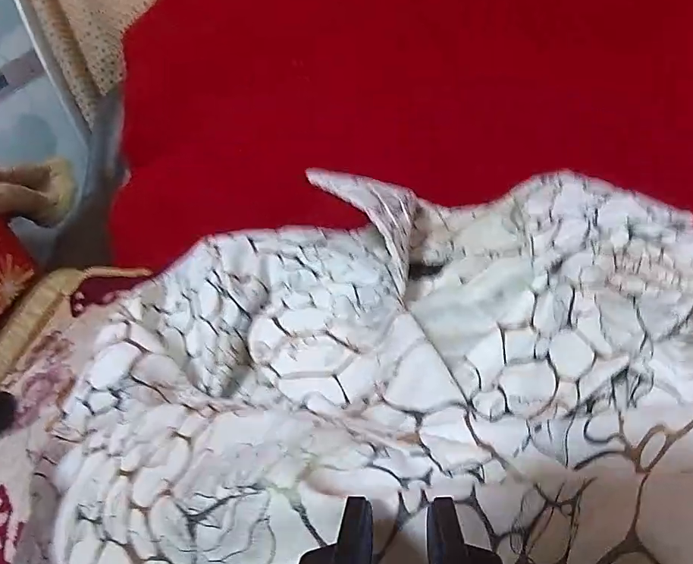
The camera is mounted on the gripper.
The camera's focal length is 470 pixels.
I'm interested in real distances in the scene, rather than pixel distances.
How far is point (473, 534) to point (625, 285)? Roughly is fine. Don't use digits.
Fourteen centimetres
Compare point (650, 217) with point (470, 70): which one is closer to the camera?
Point (650, 217)
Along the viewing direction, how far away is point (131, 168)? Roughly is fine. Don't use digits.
Sixty-nine centimetres
